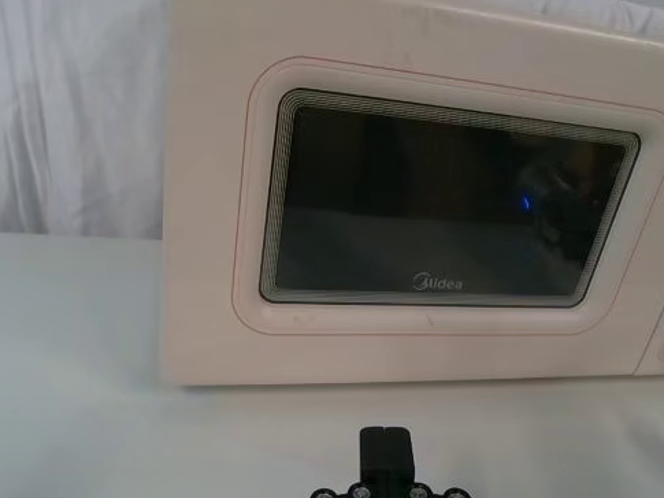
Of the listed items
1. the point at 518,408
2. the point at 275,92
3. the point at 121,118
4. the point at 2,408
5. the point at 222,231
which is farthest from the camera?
the point at 121,118

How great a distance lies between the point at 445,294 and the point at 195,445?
0.175 metres

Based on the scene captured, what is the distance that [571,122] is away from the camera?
1.004 ft

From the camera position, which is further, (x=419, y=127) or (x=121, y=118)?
(x=121, y=118)

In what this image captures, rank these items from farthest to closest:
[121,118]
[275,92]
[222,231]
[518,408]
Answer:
1. [121,118]
2. [518,408]
3. [222,231]
4. [275,92]

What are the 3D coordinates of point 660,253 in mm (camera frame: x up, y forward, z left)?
(-3, 362, -226)

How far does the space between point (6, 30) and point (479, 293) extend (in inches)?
19.13

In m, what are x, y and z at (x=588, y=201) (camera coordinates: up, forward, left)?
(0.030, 0.338, -0.163)

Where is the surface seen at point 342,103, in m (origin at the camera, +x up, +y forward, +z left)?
(0.073, 0.273, -0.006)

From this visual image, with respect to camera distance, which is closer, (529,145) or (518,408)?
(529,145)

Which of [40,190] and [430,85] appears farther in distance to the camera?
[40,190]

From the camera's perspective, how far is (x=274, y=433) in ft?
1.055

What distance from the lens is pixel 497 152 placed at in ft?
1.011

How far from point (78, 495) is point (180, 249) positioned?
12.9 centimetres

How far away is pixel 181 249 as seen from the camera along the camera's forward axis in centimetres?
28.7

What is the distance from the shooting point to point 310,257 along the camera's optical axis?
0.312 m

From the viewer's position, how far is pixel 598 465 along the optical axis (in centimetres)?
33.0

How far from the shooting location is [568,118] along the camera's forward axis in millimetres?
304

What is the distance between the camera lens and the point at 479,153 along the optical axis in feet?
1.004

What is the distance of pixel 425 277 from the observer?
0.338 m

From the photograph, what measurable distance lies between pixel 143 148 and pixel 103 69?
8.5 cm

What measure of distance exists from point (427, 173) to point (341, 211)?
0.175 ft

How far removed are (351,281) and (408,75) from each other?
0.123 meters
